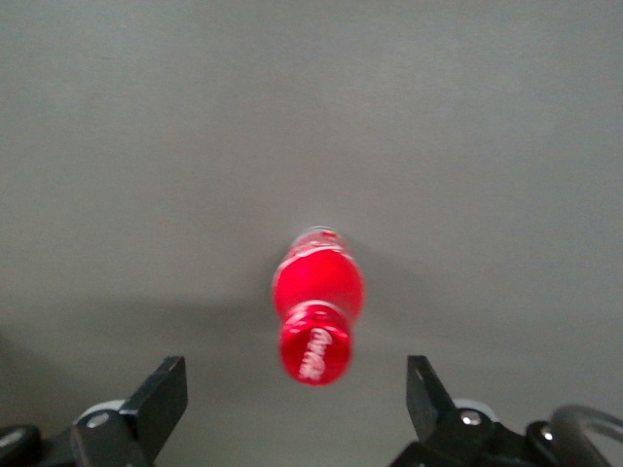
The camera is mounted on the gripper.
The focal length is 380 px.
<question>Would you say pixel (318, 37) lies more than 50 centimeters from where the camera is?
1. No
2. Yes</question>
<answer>1. No</answer>
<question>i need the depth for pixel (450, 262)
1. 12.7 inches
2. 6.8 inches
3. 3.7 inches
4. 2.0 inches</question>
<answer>1. 12.7 inches</answer>
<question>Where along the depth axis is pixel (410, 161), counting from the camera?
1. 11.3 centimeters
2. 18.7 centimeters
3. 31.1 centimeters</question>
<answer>3. 31.1 centimeters</answer>
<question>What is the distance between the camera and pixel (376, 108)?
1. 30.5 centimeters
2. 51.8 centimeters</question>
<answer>1. 30.5 centimeters</answer>
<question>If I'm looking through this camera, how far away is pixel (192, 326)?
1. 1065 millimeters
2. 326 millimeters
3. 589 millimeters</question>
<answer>2. 326 millimeters</answer>
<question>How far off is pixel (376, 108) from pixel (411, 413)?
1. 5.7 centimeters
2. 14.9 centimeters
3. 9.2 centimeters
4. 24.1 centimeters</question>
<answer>4. 24.1 centimeters</answer>
